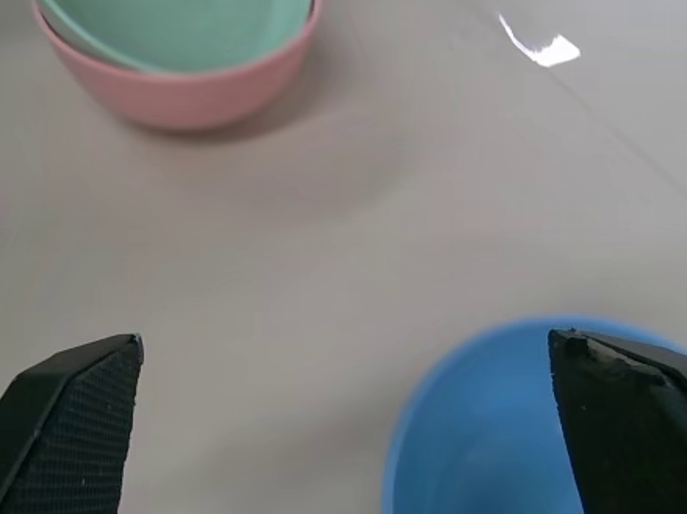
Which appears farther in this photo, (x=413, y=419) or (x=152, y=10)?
(x=152, y=10)

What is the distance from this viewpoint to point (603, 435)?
8.4cm

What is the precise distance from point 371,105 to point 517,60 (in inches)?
4.32

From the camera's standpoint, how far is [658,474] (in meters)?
0.07

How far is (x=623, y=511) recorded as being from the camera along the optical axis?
0.08m

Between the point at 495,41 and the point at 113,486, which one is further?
the point at 495,41

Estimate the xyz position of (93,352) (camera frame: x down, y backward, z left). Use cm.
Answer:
(1.4, -8.5, 3.6)

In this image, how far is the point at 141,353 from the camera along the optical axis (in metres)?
0.10

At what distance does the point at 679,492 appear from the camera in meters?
0.07

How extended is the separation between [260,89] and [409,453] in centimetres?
17.2

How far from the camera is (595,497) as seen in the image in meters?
0.09

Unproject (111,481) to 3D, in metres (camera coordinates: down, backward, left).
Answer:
(0.031, -0.081, 0.032)

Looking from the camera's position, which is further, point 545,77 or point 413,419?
point 545,77

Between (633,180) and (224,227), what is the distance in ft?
0.73

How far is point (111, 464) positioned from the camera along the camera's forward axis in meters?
0.08

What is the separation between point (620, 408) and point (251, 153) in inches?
10.07

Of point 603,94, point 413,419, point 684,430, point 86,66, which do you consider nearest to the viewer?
point 684,430

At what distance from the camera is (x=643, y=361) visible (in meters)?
0.08

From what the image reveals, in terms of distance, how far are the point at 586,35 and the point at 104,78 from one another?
1.040 feet

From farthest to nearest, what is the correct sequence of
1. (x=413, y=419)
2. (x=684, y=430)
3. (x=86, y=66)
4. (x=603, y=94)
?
(x=603, y=94), (x=86, y=66), (x=413, y=419), (x=684, y=430)

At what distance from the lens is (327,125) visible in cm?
33.1

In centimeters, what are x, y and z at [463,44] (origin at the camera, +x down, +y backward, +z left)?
(-13.2, -39.4, -7.4)

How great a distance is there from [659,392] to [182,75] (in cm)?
21.8
